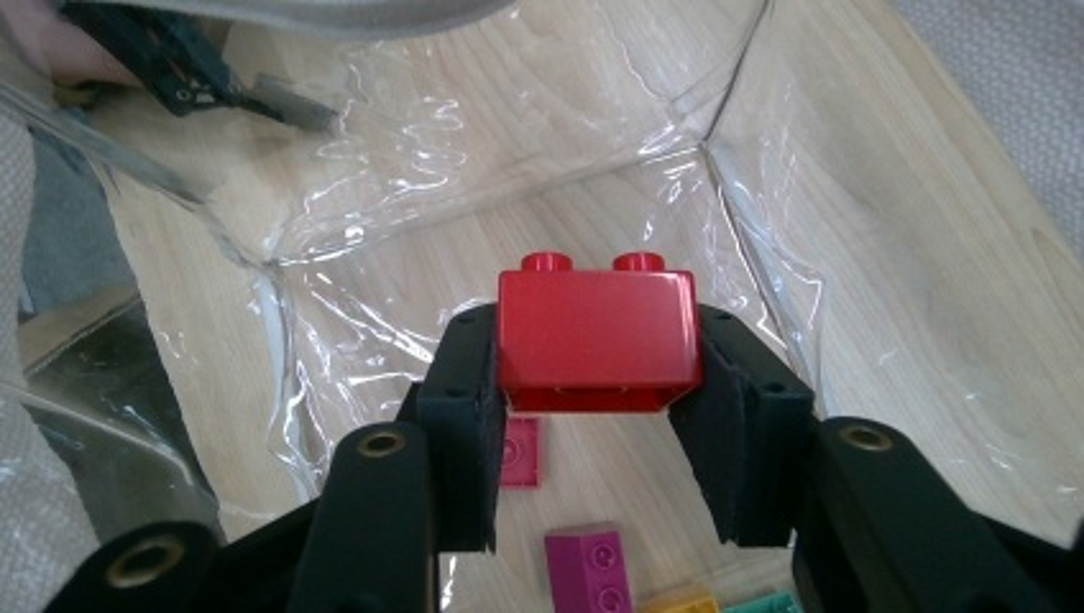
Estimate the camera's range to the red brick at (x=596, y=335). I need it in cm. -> 9.1cm.
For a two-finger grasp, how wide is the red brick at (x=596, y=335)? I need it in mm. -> 33mm.
